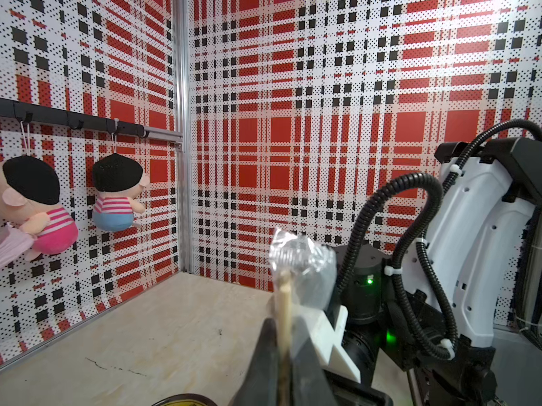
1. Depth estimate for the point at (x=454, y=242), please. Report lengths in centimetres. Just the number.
26.9
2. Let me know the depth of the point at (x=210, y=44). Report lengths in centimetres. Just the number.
76.3
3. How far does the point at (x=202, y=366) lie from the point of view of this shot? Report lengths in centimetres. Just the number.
44.9
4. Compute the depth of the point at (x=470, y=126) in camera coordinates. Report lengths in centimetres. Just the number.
53.4
